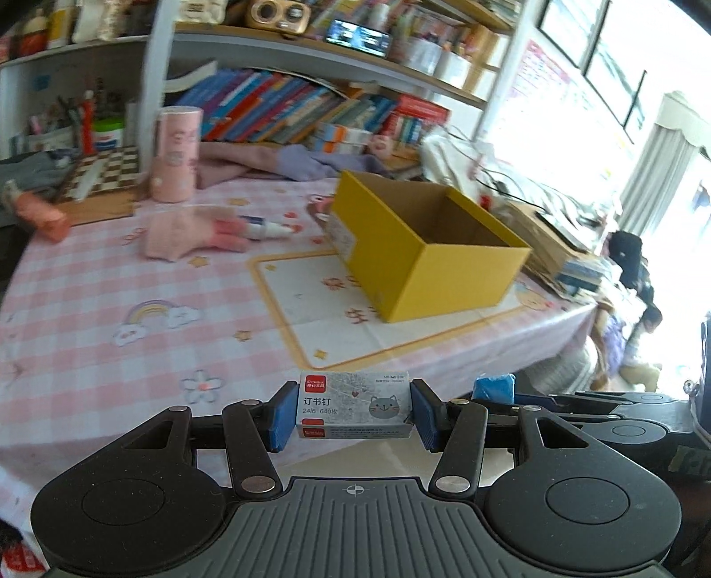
### How far does point (143,403) lie from the point of view of this shot?
roughly 23.4cm

### how far away is point (596,168) from point (211,308)
roughly 283.0cm

### Estimate the depth separation of point (423,62) relative to point (211,308).
roughly 32.7cm

